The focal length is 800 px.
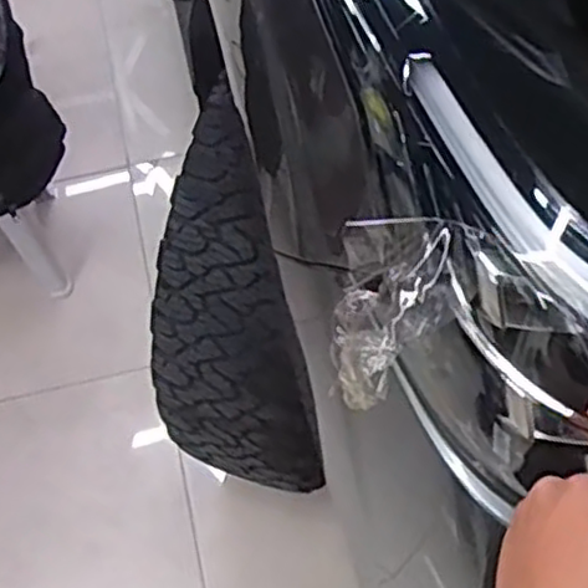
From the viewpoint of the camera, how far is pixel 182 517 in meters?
1.556

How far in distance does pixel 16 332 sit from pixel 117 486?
0.438 meters

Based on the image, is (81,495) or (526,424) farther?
(81,495)

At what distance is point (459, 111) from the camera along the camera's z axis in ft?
1.765

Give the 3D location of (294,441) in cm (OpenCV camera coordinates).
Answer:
(-0.2, 20.5, 114.9)

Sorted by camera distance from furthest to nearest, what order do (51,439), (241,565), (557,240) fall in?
(51,439) → (241,565) → (557,240)

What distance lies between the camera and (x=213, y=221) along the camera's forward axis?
1.034 meters

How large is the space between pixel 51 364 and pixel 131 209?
442 millimetres

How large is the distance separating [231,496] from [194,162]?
0.744m

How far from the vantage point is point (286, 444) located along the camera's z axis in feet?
3.788

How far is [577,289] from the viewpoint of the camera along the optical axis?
0.509 meters

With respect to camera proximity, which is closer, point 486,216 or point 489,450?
point 486,216

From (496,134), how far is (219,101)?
23.71 inches

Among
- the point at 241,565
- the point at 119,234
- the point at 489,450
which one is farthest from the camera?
the point at 119,234

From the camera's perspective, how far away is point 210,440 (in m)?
1.165

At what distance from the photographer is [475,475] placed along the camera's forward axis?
23.41 inches

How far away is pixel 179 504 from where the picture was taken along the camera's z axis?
5.134 ft

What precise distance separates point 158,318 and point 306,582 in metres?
0.623

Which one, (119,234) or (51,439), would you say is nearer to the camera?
(51,439)

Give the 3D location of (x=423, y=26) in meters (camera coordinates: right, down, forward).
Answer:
(0.091, -0.188, 0.560)

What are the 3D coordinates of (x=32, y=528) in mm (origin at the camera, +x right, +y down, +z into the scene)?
(-505, 451, 1561)

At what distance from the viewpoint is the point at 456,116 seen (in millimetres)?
538

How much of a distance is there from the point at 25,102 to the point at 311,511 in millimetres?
893
